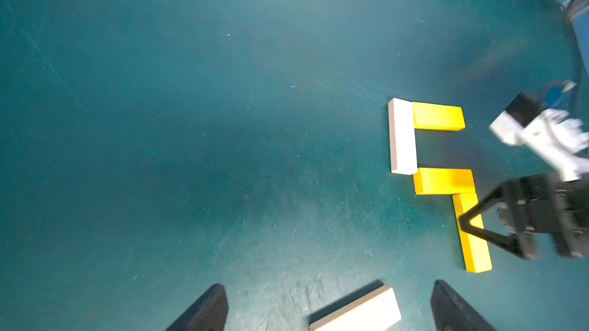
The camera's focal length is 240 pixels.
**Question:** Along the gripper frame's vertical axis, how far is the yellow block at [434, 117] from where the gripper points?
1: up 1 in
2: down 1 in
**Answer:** 2: down 1 in

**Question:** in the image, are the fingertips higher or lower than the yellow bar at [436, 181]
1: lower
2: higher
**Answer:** 1: lower

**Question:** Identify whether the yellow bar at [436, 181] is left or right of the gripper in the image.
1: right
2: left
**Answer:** 1: right

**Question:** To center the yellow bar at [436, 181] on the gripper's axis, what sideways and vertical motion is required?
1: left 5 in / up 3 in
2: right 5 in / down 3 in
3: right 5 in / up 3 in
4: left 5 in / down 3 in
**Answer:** 2: right 5 in / down 3 in

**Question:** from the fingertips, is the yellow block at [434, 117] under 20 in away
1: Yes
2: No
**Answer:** 1: Yes

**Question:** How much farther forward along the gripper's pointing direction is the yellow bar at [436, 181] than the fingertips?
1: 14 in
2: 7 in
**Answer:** 2: 7 in

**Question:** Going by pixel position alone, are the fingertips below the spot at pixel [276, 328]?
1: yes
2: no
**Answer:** 2: no

